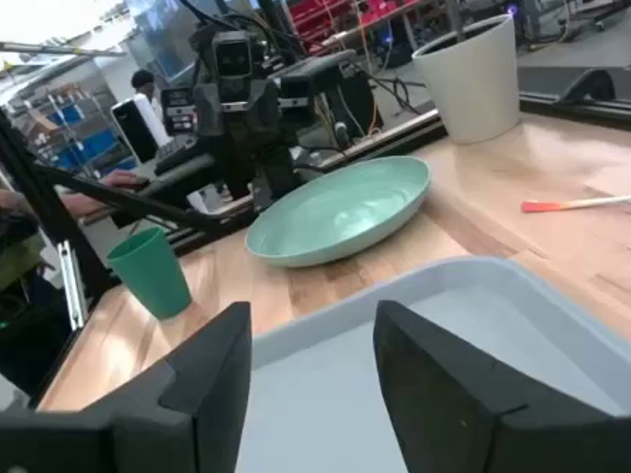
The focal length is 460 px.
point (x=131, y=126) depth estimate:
1.847 meters
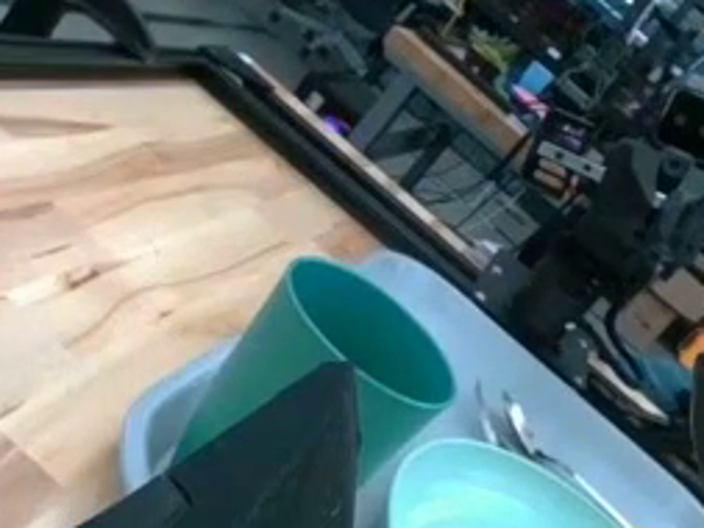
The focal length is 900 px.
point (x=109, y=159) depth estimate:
0.564 meters
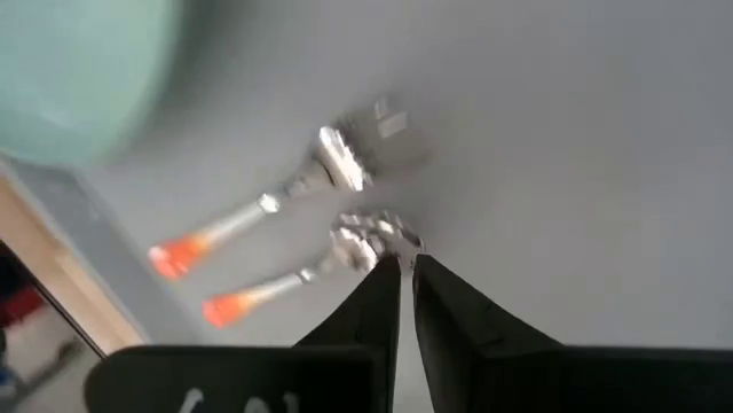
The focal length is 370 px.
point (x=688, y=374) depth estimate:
0.034 meters
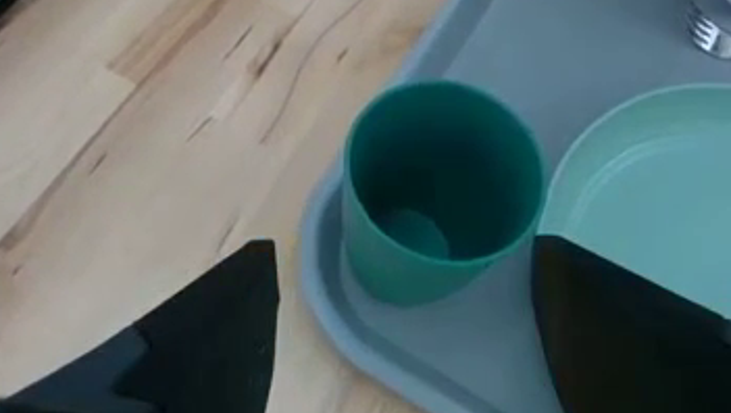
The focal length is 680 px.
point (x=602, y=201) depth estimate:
0.370 meters
